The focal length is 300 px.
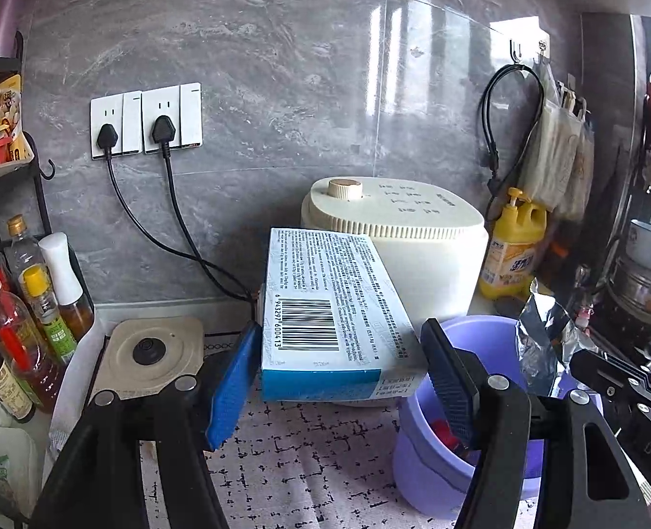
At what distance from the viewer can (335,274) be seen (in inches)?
5.55

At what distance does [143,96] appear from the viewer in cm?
30.2

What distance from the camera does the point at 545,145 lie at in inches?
17.24

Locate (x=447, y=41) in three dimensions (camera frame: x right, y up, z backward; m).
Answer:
(0.201, 0.372, -0.368)

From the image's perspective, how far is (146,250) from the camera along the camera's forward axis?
16.29 inches

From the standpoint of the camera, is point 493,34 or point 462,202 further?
point 493,34

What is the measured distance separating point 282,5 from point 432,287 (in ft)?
1.36

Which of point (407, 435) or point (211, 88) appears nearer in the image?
point (407, 435)

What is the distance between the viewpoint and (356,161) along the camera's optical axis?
17.31 inches

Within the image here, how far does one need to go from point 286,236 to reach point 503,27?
0.60 meters

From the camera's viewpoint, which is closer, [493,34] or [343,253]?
[343,253]

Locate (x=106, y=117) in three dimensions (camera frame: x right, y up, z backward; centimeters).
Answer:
(-31.0, 19.8, -29.7)

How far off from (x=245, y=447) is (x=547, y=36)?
94.4cm

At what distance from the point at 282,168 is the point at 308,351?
36.2 cm

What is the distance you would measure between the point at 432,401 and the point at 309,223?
0.24m

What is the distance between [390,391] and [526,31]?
0.71 meters

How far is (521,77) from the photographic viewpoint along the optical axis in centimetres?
42.1

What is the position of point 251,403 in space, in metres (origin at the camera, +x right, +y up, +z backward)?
(-0.100, -0.187, -0.365)

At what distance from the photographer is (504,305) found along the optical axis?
1.794 ft

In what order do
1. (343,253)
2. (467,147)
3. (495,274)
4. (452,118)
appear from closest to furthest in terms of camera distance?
1. (343,253)
2. (452,118)
3. (467,147)
4. (495,274)

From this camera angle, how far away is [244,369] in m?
0.09

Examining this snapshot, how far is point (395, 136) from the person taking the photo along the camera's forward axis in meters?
0.43

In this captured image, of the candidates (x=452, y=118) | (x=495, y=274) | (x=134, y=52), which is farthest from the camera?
(x=495, y=274)
